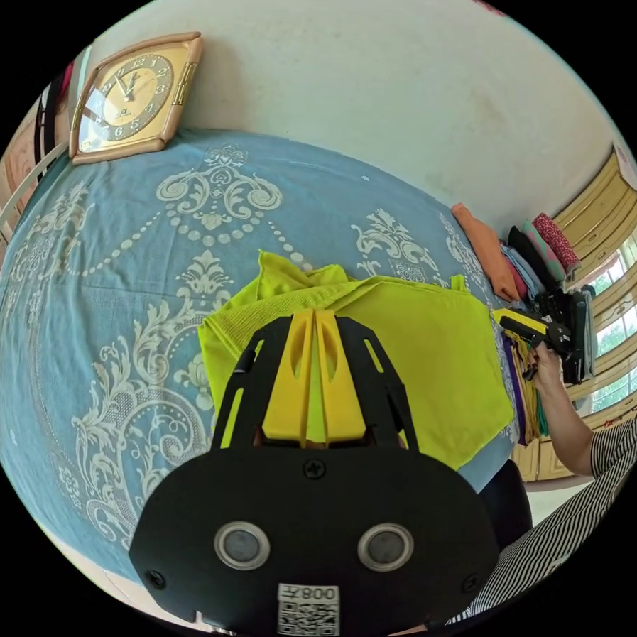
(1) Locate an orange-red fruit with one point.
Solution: This photo doesn't show any orange-red fruit.
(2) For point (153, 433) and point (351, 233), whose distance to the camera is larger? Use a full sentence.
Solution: Depth comparison of point (153, 433) and point (351, 233): the farther is point (351, 233).
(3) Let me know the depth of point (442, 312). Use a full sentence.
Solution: In camera coordinates, point (442, 312) has a depth of 0.413 m.
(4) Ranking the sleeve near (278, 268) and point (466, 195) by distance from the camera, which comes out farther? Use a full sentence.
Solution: Of the sleeve near (278, 268) and point (466, 195), the camera is farther from point (466, 195).
